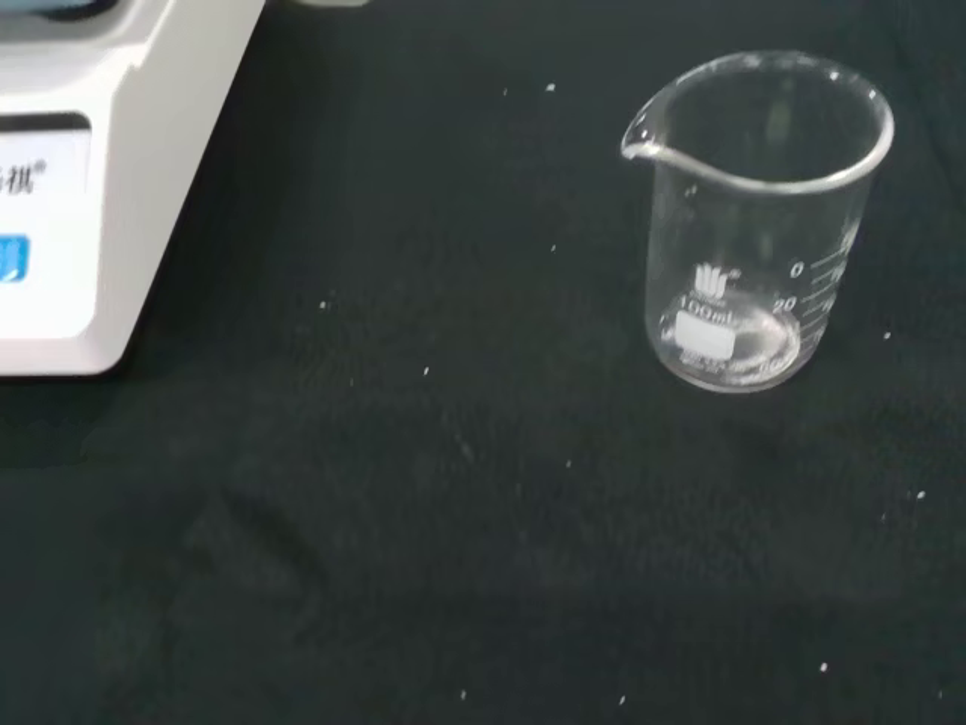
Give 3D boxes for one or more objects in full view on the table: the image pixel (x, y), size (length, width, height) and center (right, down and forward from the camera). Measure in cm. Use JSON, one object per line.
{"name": "clear glass beaker", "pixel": [766, 163], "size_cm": [5.2, 5.0, 7.7], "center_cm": [6.9, -3.2, 24.2]}

